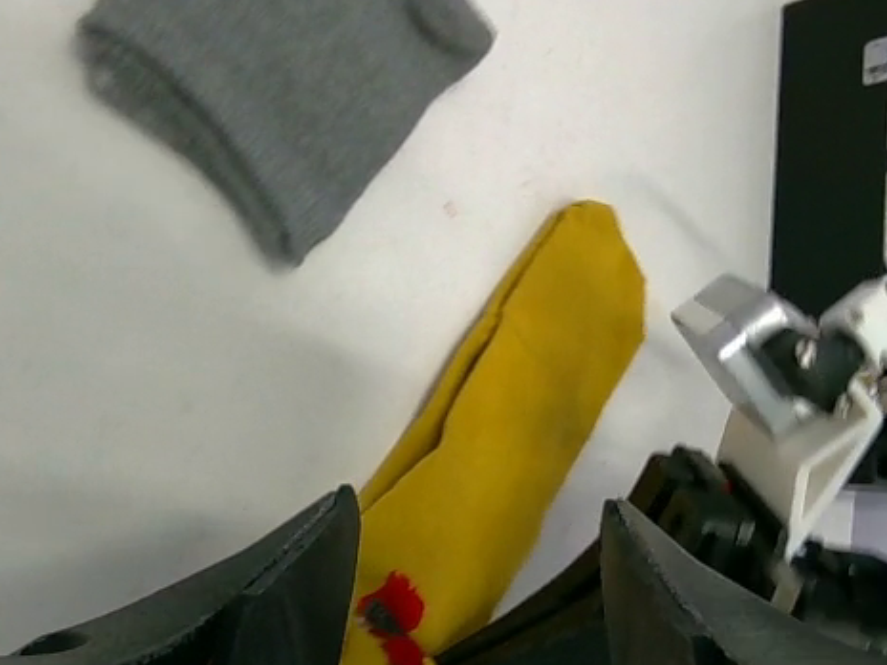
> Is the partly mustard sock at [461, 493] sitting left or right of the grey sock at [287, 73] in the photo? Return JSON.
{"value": "right"}
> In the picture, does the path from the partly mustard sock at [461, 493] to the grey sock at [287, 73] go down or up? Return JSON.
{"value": "up"}
